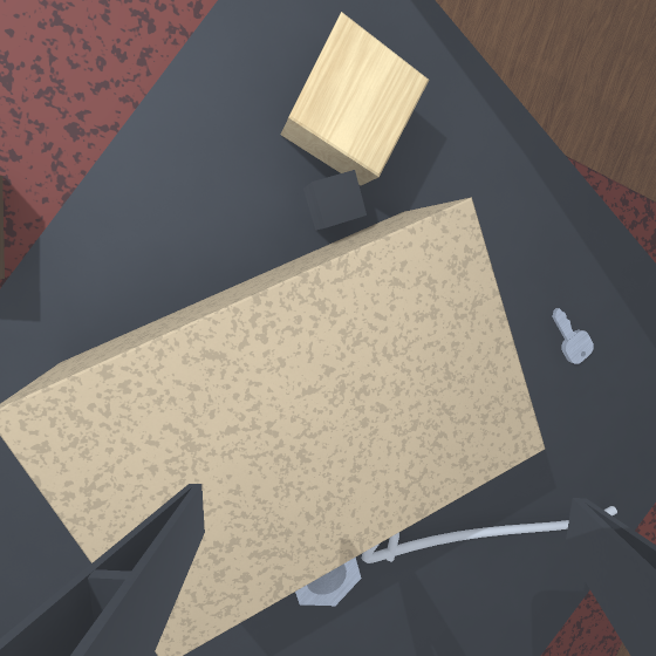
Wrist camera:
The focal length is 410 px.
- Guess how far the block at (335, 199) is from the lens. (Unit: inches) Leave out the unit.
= 7.8
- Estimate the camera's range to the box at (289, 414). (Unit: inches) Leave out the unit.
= 6.4
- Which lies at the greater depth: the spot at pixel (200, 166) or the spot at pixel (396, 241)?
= spot at pixel (200, 166)
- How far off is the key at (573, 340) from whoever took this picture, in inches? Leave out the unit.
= 10.7
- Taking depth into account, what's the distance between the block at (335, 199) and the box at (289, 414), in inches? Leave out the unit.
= 4.1
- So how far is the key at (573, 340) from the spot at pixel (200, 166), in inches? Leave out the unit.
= 9.9
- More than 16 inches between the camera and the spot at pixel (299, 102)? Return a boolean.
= false
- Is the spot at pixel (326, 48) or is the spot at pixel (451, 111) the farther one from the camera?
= spot at pixel (451, 111)
